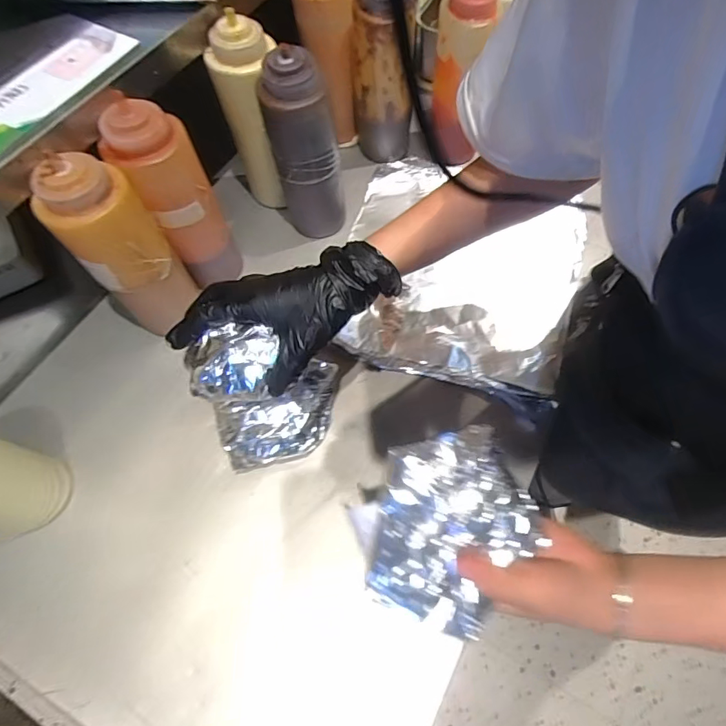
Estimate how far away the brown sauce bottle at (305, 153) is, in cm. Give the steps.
Edge pixels: (279, 44), (322, 239)
Actual span ≈ 24.3 cm
Apparent span = √((322 − 279)² + (239 − 44)²) = 200 px
Focal length ≈ 490 px
Distance from the camera = focal length × actual span / apparent span = 490 × 24.3 / 200 = 59.5 cm
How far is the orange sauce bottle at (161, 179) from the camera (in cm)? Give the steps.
Edge pixels: (111, 103), (240, 273)
Actual span ≈ 22.8 cm
Apparent span = √((240 − 111)² + (273 − 103)²) = 213 px
Distance from the camera = focal length × actual span / apparent span = 490 × 22.8 / 213 = 52.5 cm
